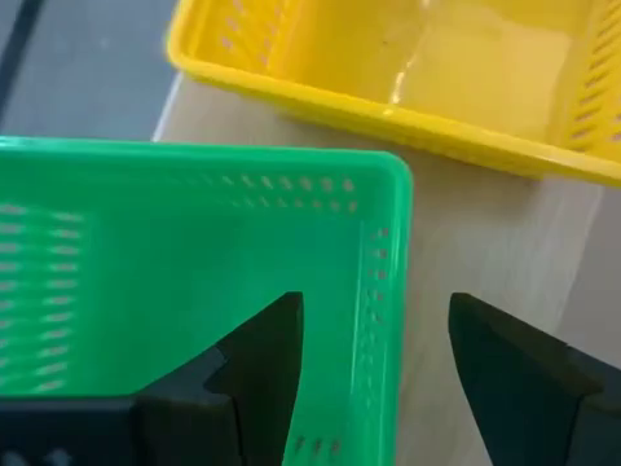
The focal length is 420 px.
1. To reach the green basket near (113, 246) in this image, which way should the yellow basket near (536, 88) go vertically?
(A) down (B) up
(A)
2. The yellow basket near (536, 88) stays put; if you carried the green basket near (113, 246) there, would you move it right or left across the image?
(A) right (B) left
(A)
3. Is it true that advancing the gripper 5 cm would make its fingertips undershoot the green basket near (113, 246)?
(A) Yes (B) No
(A)
